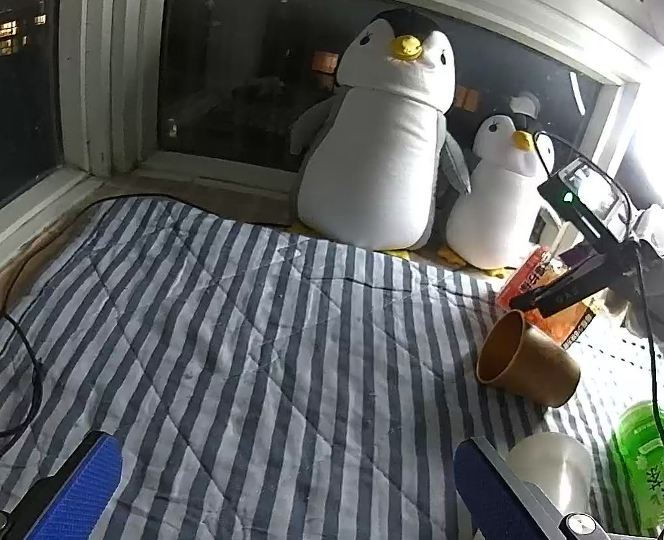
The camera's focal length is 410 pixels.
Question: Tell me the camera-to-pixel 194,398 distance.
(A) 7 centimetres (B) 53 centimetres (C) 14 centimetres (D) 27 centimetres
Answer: (D)

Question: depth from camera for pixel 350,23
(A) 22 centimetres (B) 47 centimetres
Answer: (B)

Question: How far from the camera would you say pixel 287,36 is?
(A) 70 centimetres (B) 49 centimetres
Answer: (B)

